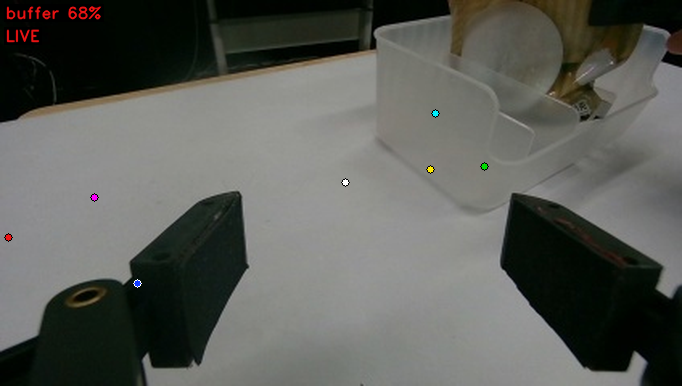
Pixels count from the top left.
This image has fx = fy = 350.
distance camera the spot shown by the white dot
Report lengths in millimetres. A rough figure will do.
271 millimetres
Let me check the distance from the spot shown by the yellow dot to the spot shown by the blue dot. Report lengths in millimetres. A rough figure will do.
233 millimetres
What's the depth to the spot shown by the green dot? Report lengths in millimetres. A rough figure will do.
223 millimetres
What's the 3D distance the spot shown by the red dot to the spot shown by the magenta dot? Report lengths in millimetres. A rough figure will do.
51 millimetres
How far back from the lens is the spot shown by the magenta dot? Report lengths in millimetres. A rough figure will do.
249 millimetres
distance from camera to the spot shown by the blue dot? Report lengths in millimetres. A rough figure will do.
66 millimetres
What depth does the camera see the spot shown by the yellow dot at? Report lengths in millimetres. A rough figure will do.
270 millimetres
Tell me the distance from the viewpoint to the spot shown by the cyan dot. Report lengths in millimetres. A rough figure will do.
236 millimetres
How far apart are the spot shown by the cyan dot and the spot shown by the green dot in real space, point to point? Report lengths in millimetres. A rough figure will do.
49 millimetres
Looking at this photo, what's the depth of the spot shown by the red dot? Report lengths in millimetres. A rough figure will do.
218 millimetres
